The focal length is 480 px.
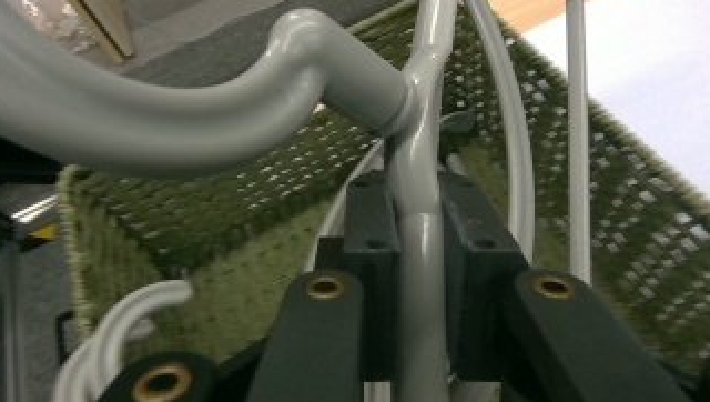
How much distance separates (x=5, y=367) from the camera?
1082mm

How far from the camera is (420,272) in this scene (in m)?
0.089

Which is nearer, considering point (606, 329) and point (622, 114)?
point (606, 329)

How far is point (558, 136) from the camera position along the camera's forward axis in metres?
0.252

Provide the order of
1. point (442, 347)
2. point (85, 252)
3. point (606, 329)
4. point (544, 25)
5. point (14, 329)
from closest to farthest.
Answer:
1. point (606, 329)
2. point (442, 347)
3. point (85, 252)
4. point (544, 25)
5. point (14, 329)

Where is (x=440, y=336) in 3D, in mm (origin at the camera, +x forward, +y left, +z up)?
(87, -15, -24)

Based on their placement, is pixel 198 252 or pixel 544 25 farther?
pixel 544 25

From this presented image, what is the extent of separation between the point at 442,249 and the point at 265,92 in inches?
1.74

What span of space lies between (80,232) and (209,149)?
0.223 metres

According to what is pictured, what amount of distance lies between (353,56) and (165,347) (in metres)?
0.255

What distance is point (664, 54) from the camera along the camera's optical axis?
36.7cm

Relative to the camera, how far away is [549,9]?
1.411ft

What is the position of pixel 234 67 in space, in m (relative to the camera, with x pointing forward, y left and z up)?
(1.432, 0.360, 0.399)

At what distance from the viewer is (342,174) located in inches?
14.18

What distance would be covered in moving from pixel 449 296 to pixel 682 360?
0.232 metres

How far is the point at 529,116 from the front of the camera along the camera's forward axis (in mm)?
271

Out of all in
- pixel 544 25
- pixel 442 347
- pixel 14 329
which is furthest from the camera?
pixel 14 329

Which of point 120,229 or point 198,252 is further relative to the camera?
point 198,252

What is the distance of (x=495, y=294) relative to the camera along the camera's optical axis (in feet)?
0.264

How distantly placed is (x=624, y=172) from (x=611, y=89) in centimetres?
17.9

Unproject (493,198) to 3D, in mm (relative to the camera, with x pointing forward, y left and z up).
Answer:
(325, -95, 2)

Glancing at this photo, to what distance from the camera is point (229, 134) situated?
0.067m

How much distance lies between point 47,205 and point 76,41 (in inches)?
24.48
